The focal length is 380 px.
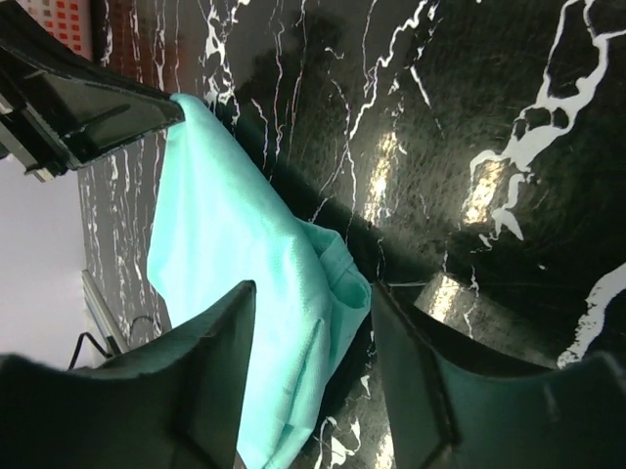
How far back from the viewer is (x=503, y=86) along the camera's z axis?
127 mm

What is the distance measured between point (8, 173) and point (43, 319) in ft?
1.12

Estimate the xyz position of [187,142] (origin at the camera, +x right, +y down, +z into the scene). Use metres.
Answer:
(-0.090, -0.067, 0.264)

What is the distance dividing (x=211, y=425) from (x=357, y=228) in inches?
4.79

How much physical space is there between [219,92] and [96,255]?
21.44 inches

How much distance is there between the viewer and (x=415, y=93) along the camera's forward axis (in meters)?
0.15

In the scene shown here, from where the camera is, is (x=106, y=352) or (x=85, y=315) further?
(x=85, y=315)

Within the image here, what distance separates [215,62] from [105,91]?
0.07m

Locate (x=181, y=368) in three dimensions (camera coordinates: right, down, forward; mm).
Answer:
(-24, 23, 69)

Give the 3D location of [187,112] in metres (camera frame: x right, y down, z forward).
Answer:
(-0.089, -0.086, 0.261)

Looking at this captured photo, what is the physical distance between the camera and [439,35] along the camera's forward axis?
14.0cm

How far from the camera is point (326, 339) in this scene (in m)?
0.18

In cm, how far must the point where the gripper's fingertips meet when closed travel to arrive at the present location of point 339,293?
3.4

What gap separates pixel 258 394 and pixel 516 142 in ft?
0.59

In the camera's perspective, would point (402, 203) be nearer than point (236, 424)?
No

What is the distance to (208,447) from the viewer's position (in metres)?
0.08

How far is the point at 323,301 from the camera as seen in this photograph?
0.17 metres

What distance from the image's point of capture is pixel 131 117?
263 millimetres

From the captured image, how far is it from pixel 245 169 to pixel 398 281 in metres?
0.11

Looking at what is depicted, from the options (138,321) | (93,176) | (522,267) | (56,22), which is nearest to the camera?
(522,267)

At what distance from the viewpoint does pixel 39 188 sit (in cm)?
69.3

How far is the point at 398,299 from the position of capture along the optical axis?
0.12 meters

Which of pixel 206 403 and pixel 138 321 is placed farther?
pixel 138 321

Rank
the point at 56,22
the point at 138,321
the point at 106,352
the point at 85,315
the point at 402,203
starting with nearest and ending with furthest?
the point at 402,203
the point at 56,22
the point at 138,321
the point at 106,352
the point at 85,315

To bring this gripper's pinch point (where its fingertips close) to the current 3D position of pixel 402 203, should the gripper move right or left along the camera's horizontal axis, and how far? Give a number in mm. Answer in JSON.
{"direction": "right", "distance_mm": 39}

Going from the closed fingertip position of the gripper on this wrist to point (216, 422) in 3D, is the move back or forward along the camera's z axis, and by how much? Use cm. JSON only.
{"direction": "back", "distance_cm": 6.1}

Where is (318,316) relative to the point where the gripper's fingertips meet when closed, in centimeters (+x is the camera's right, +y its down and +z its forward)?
(0.2, 1.6, 2.5)
